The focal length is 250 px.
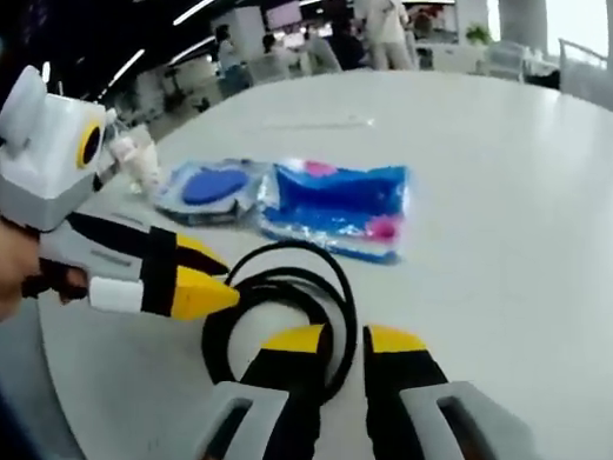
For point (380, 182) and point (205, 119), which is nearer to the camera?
point (380, 182)

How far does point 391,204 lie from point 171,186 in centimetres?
32.5

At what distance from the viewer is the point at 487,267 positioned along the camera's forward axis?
0.477 ft

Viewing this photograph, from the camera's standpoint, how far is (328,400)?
11.7 centimetres

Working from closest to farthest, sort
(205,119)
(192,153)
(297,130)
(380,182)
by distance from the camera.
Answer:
(380,182)
(297,130)
(192,153)
(205,119)

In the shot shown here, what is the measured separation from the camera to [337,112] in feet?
1.473

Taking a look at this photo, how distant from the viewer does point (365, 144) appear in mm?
321

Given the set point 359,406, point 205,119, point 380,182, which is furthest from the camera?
point 205,119

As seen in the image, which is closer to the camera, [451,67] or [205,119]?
[205,119]

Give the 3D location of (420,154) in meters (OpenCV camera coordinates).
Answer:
(0.139, -0.093, 0.274)

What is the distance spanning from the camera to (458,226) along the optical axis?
18.1 centimetres

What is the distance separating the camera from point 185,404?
126 millimetres

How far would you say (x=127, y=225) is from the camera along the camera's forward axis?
0.147 metres

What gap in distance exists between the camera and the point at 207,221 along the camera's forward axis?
0.268m

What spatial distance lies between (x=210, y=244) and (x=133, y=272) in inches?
4.84

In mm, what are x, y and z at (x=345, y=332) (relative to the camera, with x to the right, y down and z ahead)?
(23, 65, 146)

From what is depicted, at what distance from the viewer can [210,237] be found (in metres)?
0.250

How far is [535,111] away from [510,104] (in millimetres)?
67

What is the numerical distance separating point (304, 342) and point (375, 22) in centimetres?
266.9

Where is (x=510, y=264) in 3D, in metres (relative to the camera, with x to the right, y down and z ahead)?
(0.150, 0.028, 0.140)

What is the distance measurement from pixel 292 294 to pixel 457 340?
4.40 inches

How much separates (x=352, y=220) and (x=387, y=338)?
0.128 meters

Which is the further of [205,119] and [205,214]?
[205,119]
